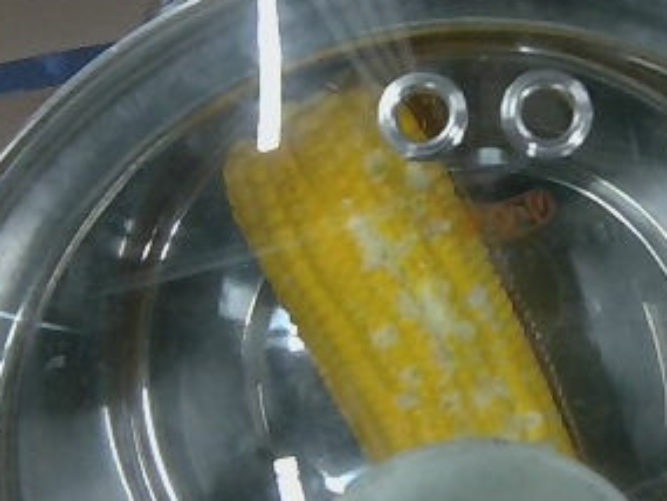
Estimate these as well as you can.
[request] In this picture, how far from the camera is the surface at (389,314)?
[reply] 25.7 centimetres.
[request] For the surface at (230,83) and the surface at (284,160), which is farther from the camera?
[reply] The surface at (284,160).
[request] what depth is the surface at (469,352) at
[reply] 25.9 centimetres.
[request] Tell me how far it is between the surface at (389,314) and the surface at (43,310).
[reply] 7.5 centimetres.
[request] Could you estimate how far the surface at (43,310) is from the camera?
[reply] 24.2 centimetres.
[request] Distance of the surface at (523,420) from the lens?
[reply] 26.6 centimetres.
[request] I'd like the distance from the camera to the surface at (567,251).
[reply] 28.8 centimetres.
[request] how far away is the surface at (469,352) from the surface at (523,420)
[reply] 2.4 centimetres.
